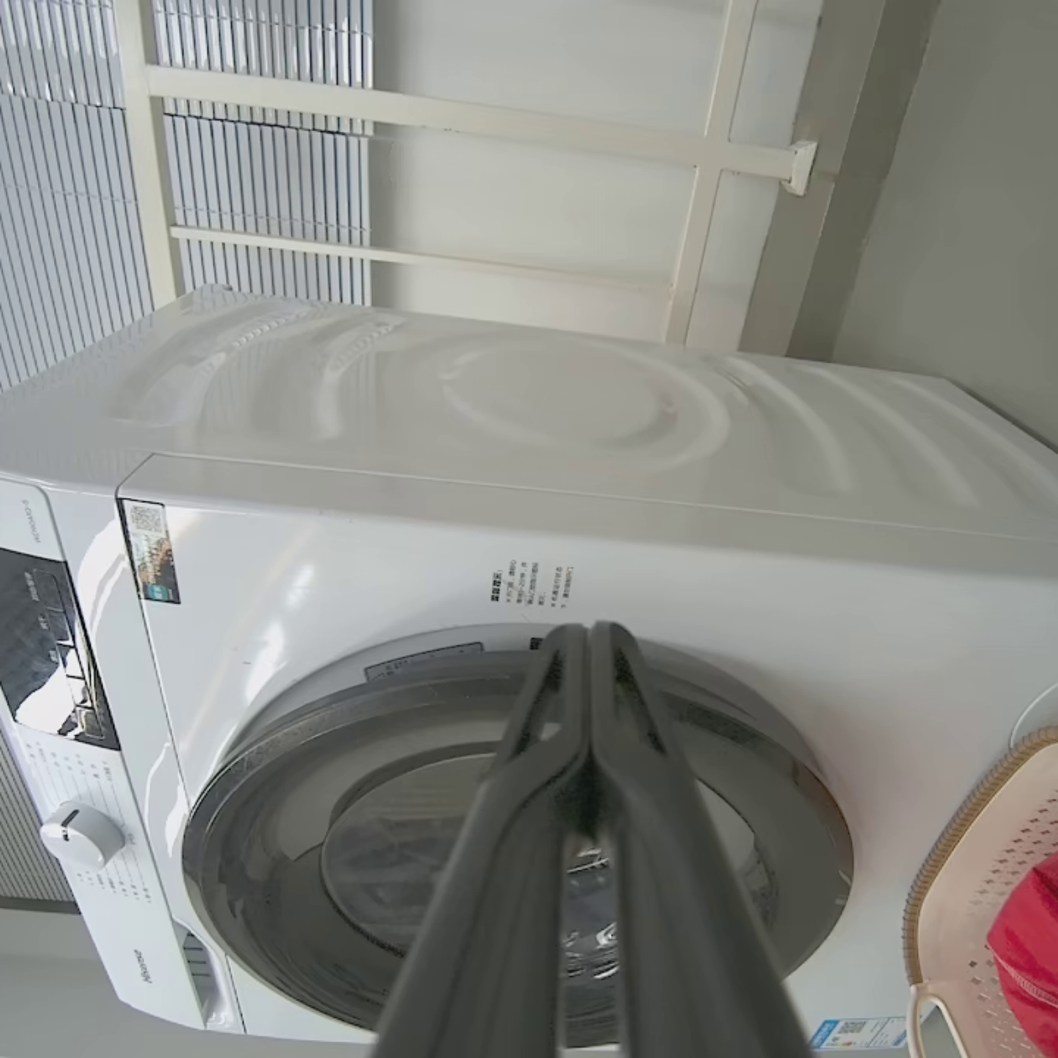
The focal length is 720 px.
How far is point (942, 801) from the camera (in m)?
0.526
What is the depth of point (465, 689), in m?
0.413
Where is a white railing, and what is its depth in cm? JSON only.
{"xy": [707, 152], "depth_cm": 107.4}
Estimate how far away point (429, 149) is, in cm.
112.6
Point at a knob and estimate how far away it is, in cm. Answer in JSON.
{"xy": [80, 835], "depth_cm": 53.8}
